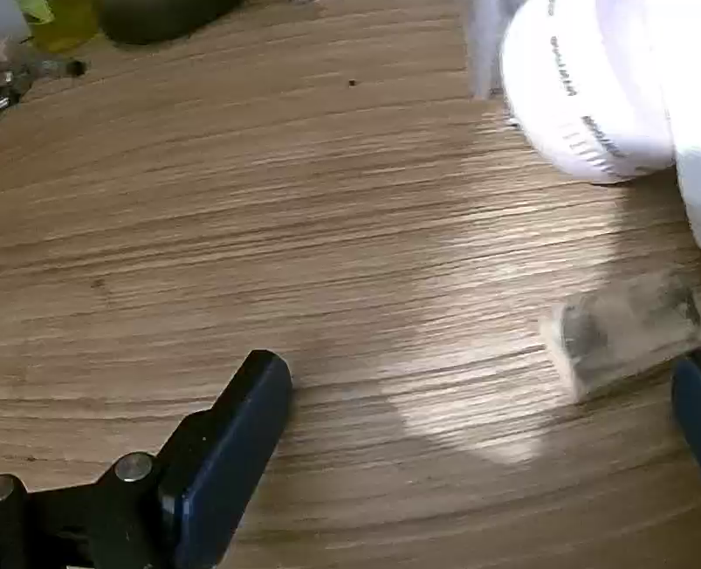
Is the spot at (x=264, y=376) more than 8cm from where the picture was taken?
Yep
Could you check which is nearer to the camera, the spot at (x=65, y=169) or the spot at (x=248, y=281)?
The spot at (x=248, y=281)
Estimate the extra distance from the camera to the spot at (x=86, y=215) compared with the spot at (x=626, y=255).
4.3cm
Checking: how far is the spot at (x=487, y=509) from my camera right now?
11.0cm
